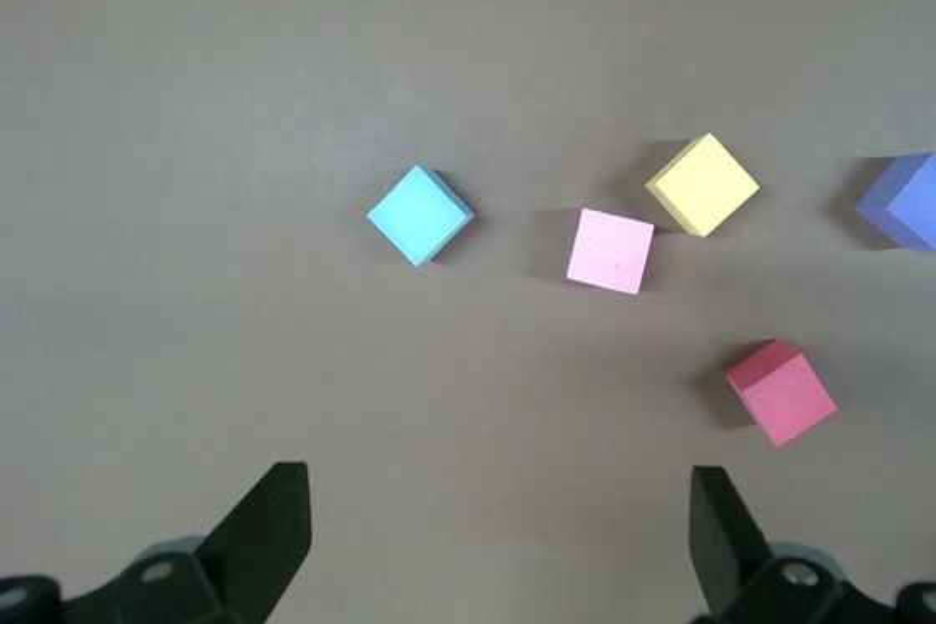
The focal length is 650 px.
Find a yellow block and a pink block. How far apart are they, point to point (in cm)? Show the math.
Yellow block: at (704, 184), depth ≈ 52.6 cm
Pink block: at (610, 250), depth ≈ 53.5 cm
Difference across the image ≈ 9.2 cm
Depth difference = 53.5 - 52.6 = 0.9 cm
Straight-line distance = √(difference across the image² + depth difference²) = √(9.2² + 0.9²) = 9.2 cm
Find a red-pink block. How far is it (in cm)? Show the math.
Position in the image: (778, 385)
Opposite edges: (757, 353), (806, 429)
Span in pixels = √((806 - 757)² + (429 - 353)²) = 90 px
Actual span ≈ 7.5 cm
Depth = focal length × actual span / span in pixels = 650 × 7.5 / 90 = 54.2 cm
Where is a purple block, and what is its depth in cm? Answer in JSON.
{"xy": [923, 201], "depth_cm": 52.6}
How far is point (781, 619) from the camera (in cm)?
9.3
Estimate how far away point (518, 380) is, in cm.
61.1
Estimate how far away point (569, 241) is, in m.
0.597
